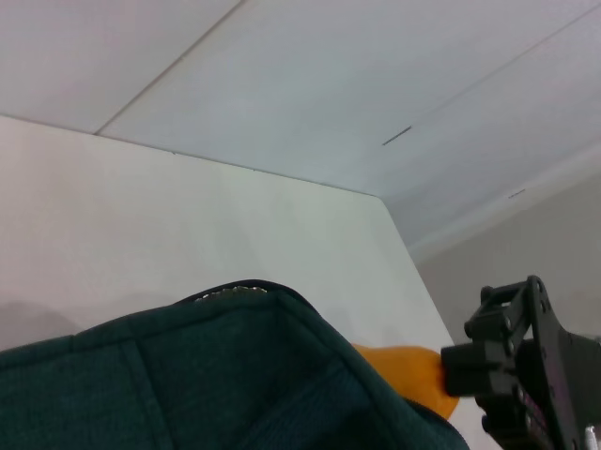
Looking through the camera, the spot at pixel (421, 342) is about 82.1 centimetres away.
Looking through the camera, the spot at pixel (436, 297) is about 164.6 centimetres away.
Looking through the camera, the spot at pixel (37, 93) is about 40.6 centimetres away.
